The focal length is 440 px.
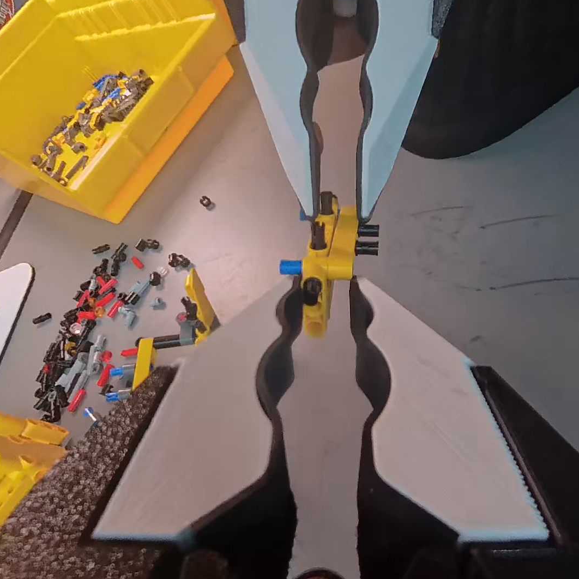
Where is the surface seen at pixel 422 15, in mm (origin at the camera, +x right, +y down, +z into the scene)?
(46, -90, 153)

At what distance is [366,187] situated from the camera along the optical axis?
161 mm

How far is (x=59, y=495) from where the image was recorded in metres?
0.070

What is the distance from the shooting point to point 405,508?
64mm

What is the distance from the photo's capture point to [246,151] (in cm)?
37.0

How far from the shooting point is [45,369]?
1.106 ft

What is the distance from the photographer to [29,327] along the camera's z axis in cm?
39.3

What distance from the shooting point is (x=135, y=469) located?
7.3 centimetres

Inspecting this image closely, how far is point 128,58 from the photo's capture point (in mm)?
552

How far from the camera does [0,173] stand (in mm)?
493

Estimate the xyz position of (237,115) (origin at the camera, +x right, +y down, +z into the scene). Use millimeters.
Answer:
(-42, -148, 409)

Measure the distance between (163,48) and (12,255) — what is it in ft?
0.868

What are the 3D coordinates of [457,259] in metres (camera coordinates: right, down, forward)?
(0.086, -0.013, 0.217)
